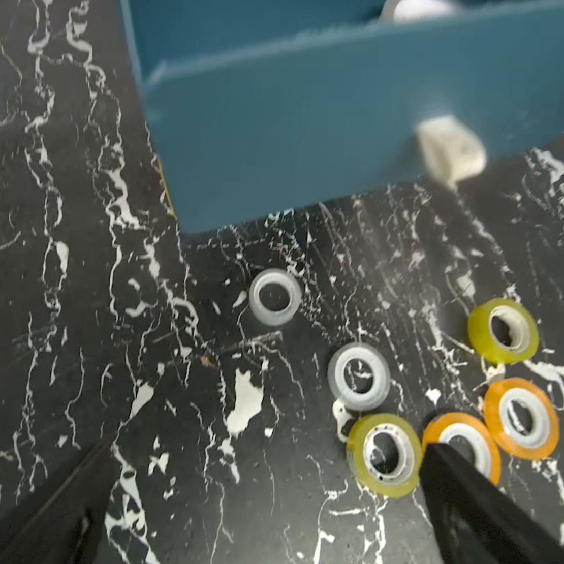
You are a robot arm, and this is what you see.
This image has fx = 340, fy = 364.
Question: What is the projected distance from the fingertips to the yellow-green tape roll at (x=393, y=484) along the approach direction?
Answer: 7.9 centimetres.

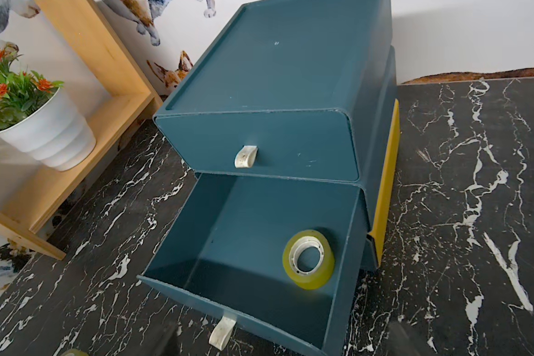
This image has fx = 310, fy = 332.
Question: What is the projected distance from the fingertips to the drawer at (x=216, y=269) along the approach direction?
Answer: 19.2 centimetres.

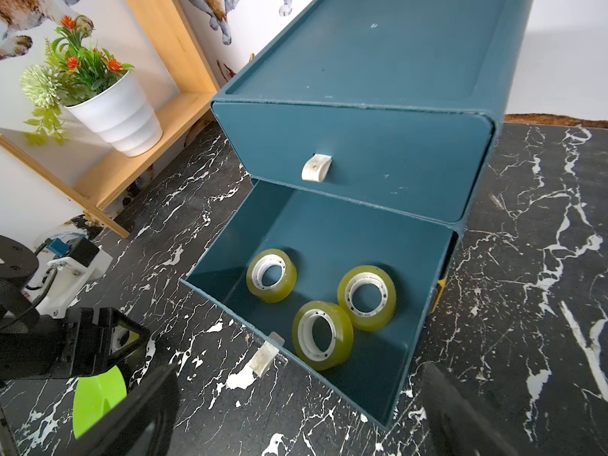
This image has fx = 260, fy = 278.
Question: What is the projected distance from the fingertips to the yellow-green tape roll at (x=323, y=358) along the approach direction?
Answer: 7.1 centimetres.

